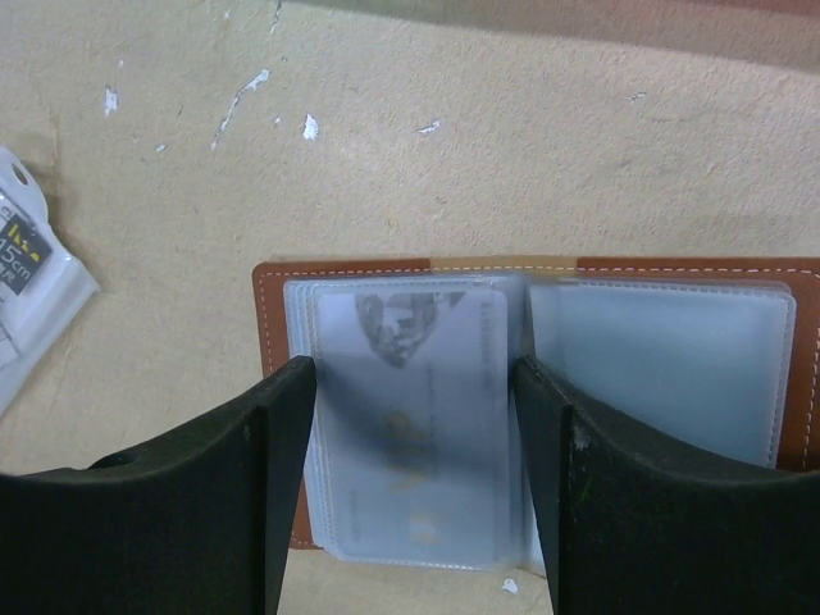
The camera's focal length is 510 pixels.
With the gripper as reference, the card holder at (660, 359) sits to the right.
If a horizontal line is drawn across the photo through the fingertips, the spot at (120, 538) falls below it.
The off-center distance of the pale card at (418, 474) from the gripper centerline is 0.1 centimetres right.
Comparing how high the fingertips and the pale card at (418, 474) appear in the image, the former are higher.
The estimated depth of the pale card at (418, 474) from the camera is 15.3 centimetres.
